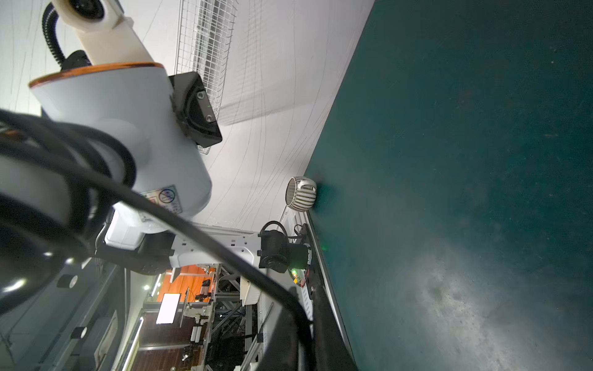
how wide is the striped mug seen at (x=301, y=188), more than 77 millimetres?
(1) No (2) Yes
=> 2
